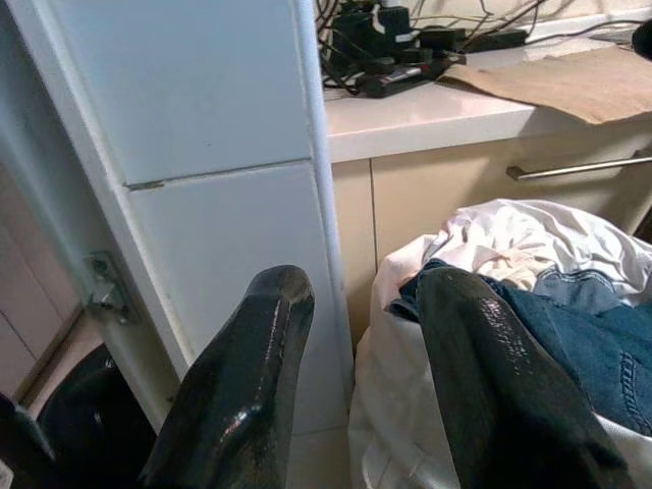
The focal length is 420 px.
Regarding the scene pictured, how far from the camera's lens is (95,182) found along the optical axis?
0.248 m

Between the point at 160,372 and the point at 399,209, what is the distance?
37.5 centimetres

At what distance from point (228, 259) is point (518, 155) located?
0.436 m

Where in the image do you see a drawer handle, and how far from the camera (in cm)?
(571, 168), 56.8 cm

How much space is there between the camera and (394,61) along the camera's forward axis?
2.288ft

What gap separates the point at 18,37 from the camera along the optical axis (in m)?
0.204

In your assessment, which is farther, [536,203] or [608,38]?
[608,38]

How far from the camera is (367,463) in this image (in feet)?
1.104

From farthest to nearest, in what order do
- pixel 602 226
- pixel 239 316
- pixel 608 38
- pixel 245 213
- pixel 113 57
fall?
pixel 608 38 > pixel 602 226 > pixel 245 213 > pixel 113 57 > pixel 239 316

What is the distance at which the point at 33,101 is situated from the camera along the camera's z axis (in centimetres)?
22.0

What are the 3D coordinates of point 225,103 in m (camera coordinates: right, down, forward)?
(-0.062, -0.085, 0.247)

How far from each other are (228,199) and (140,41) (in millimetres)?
105

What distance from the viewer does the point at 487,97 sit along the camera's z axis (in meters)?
0.580

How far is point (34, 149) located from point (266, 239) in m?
0.150

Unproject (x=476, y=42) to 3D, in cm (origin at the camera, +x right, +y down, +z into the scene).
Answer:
(32.2, -44.6, 90.0)

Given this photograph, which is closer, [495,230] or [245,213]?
[245,213]

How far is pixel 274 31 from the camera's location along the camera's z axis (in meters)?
0.230

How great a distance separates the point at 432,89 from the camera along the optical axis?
65.3 centimetres
